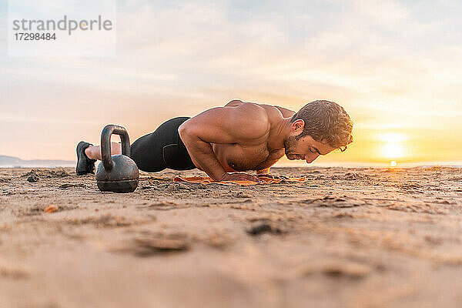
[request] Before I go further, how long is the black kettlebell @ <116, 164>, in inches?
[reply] 11.4in.
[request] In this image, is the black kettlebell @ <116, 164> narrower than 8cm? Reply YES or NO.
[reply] NO.
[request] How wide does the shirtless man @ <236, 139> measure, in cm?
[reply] 40.1cm.
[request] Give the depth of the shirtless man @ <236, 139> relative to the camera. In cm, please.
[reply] 222.1cm.
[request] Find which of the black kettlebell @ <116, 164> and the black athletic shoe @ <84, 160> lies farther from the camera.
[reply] The black athletic shoe.
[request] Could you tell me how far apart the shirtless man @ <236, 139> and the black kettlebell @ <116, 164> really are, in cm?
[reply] 63.3cm.
